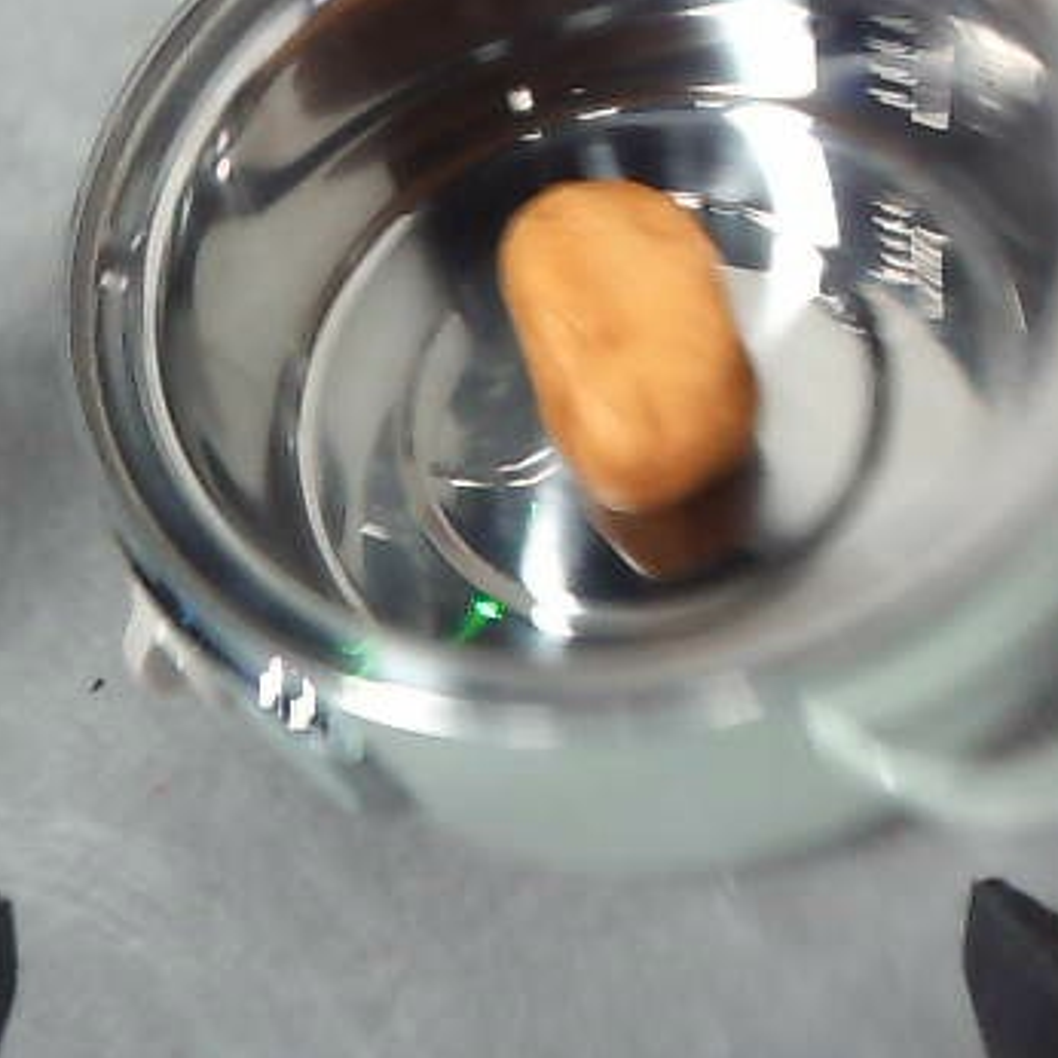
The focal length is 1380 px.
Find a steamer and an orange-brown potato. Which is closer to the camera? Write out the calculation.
Steamer: pixel (710, 756), depth ≈ 25.7 cm
Orange-brown potato: pixel (625, 340), depth ≈ 31.8 cm
Compare the depths: 25.7 < 31.8
Closer: steamer
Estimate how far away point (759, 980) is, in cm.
35.3
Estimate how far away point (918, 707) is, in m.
0.255
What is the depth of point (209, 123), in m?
0.332
